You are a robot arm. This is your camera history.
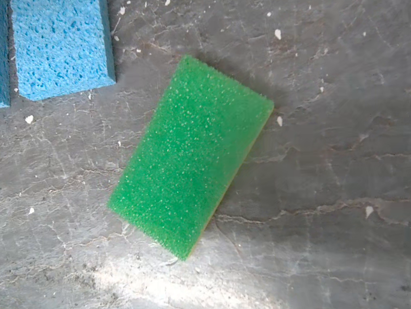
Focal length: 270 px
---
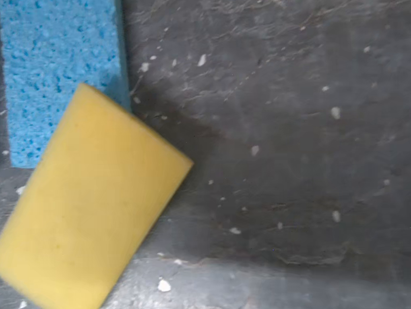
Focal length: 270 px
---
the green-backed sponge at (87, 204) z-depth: 13.9cm
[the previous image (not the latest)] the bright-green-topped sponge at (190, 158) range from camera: 18.0cm
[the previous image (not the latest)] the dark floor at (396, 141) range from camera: 18.7cm
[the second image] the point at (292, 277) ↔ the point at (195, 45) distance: 14.6cm
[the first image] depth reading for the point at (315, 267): 18.7cm
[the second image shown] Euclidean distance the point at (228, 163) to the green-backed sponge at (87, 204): 8.5cm
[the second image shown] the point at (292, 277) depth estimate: 16.3cm
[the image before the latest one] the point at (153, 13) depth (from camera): 21.1cm
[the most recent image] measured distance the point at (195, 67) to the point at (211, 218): 8.9cm
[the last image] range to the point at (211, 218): 16.7cm
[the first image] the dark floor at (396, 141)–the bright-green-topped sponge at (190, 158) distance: 13.4cm
